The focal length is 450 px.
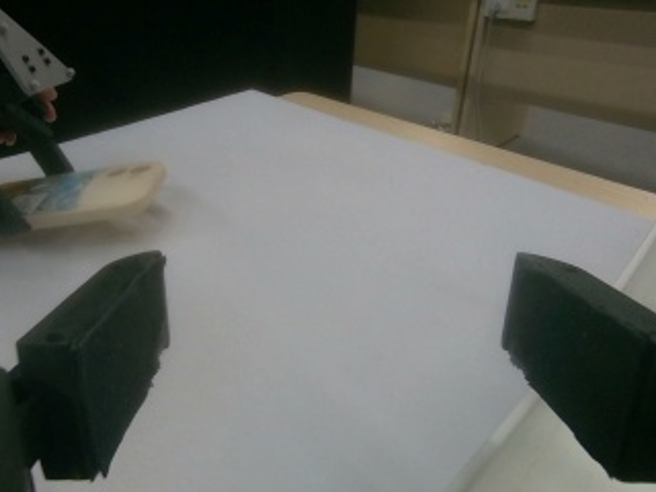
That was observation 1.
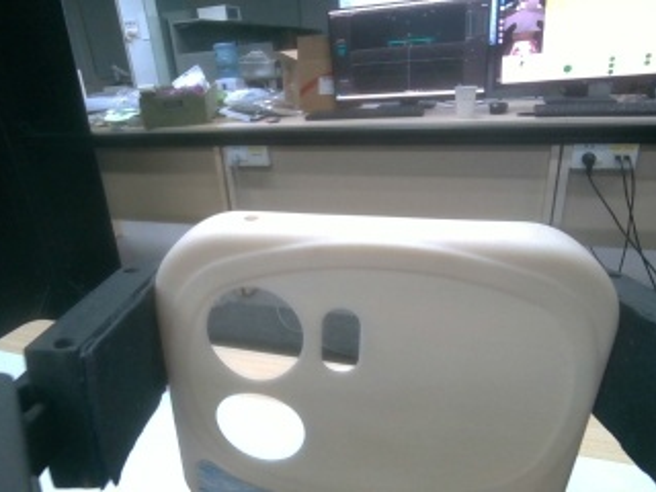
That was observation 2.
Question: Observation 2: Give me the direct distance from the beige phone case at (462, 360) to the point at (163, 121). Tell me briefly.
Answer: Approximately 1.827 meters.

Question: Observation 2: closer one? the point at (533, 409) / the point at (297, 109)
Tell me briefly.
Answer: The closer one is the point at (533, 409).

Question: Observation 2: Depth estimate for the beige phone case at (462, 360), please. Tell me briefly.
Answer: 0.078 meters or so.

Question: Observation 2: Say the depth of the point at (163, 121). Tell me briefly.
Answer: The camera is 1.706 meters from the point at (163, 121).

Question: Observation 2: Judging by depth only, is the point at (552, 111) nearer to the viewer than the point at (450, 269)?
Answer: No.

